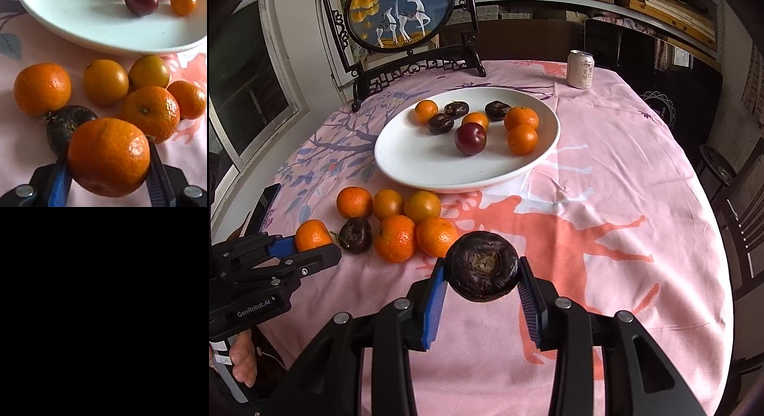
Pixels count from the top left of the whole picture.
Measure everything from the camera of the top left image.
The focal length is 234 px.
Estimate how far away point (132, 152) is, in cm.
9.6
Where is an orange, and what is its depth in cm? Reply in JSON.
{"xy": [108, 157], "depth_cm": 9.4}
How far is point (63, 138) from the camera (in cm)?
15.3
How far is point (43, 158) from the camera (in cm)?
16.2
